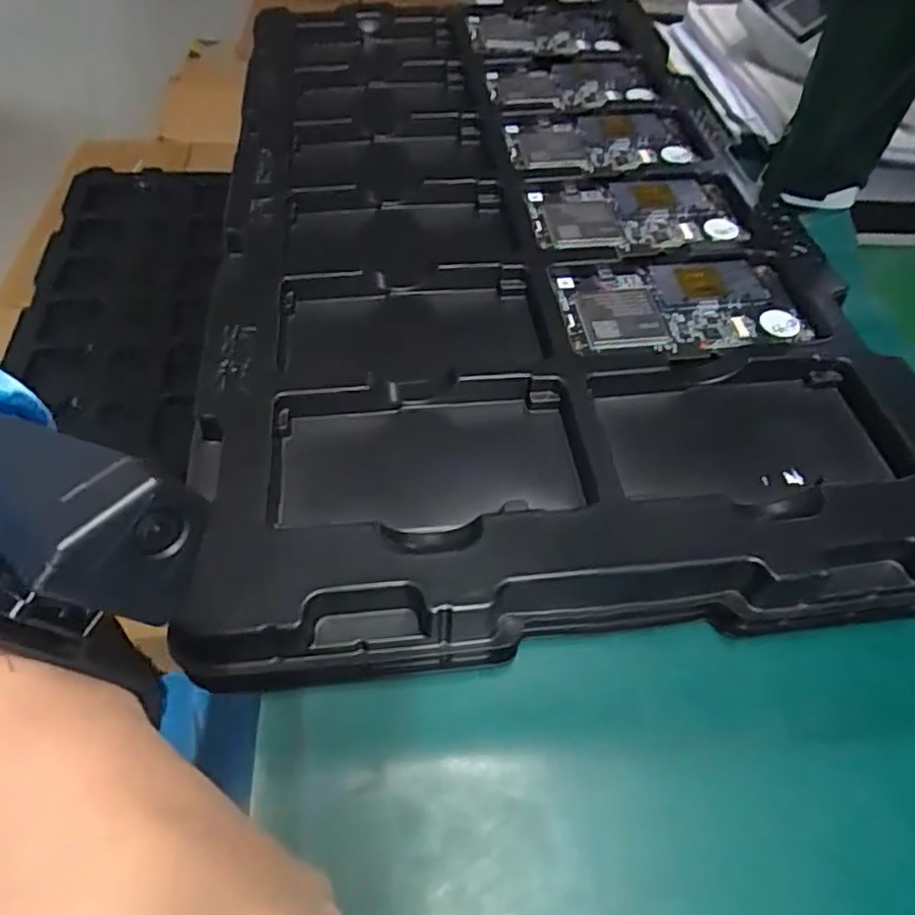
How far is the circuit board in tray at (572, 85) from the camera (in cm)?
49.7
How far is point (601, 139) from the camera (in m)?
0.441
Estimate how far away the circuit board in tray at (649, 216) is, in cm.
39.5
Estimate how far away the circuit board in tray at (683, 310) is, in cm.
34.8
